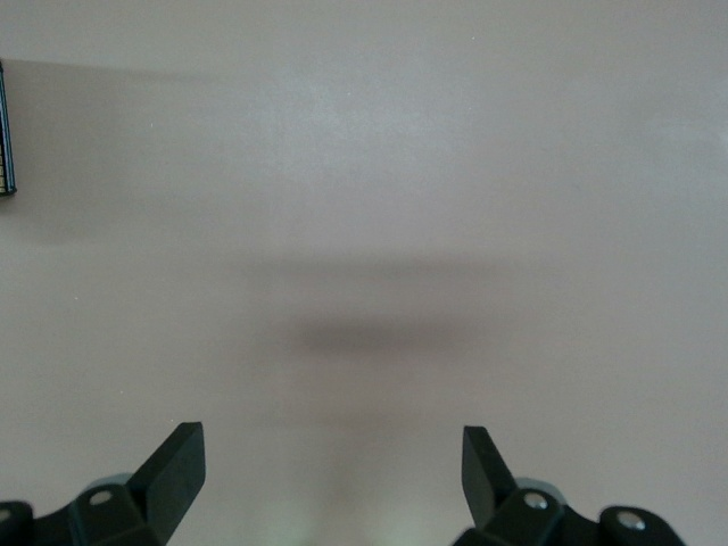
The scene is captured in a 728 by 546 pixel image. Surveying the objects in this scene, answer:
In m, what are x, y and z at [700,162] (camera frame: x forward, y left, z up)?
(0.556, -0.425, 0.144)

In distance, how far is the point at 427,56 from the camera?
0.53m

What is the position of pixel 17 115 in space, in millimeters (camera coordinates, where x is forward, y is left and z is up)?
(528, 422, 193)

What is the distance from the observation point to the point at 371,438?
2.034ft

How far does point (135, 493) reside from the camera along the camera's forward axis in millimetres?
113

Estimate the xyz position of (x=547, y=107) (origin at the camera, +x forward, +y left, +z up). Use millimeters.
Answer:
(539, -223, 206)

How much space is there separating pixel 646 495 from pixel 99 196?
2.849ft

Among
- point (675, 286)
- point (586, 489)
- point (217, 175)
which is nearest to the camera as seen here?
point (217, 175)

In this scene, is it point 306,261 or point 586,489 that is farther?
point 586,489

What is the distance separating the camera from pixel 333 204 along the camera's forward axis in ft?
1.82

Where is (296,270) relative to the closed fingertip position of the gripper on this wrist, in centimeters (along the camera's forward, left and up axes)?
(40.7, 8.1, 6.6)

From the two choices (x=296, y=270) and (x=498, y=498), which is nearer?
(x=498, y=498)

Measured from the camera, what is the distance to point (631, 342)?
23.66 inches

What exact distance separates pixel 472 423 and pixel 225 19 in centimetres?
60.8

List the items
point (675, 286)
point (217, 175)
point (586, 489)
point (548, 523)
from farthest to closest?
point (586, 489) → point (675, 286) → point (217, 175) → point (548, 523)

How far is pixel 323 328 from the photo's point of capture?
1.926ft

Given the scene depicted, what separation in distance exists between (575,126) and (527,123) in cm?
6.1

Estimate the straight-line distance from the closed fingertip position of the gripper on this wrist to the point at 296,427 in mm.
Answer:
483

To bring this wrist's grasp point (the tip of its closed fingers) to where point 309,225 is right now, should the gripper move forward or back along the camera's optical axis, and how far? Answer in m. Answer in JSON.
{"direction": "forward", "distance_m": 0.397}

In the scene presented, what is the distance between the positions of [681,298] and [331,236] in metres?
0.48

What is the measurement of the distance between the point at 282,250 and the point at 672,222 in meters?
0.51

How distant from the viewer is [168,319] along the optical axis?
22.83 inches

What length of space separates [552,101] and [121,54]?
1.715 ft

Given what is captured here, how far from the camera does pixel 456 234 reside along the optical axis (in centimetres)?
56.7

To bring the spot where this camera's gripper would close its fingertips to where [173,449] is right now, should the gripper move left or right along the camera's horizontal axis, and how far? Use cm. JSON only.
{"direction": "left", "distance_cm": 4.6}

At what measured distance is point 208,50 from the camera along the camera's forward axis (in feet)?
1.70
